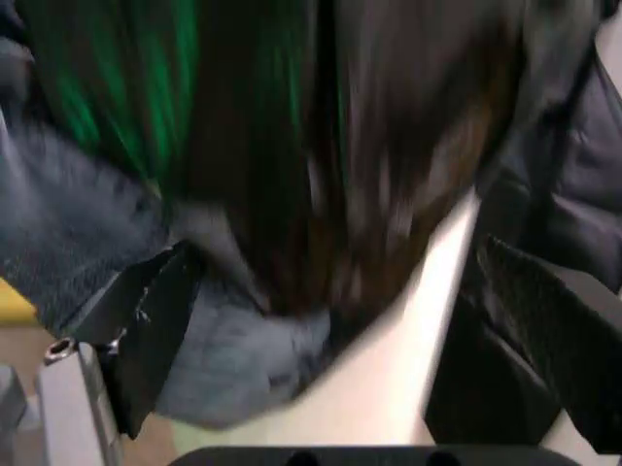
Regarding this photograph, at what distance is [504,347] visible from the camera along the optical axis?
30.2cm

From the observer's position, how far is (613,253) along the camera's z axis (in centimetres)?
26.3

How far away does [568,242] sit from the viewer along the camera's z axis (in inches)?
11.30

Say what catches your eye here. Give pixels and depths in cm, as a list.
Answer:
- trash bin (427, 321): 35.6 cm

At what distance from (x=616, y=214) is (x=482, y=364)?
0.15 m

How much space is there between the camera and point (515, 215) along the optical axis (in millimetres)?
321

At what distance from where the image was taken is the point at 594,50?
307 mm

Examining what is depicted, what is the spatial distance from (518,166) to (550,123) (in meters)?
0.04

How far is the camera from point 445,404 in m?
0.34

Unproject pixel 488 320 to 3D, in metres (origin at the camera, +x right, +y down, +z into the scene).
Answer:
(0.182, 0.065, 0.316)

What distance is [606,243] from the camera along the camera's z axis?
0.877 ft

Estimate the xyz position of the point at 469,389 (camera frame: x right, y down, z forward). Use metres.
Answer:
(0.165, 0.118, 0.319)

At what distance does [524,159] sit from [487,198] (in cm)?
4.4

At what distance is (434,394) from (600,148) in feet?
0.78

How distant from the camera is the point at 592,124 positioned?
29.1 centimetres
